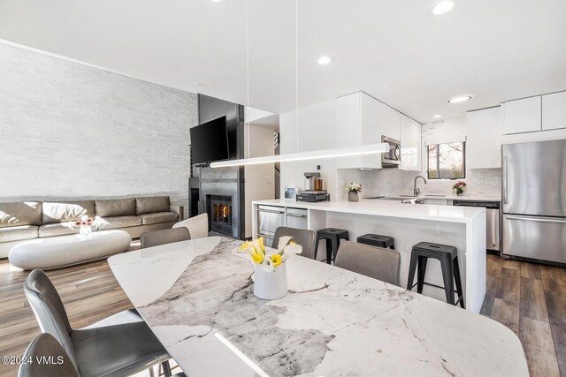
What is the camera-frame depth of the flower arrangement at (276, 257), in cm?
119.3
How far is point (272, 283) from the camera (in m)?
1.17
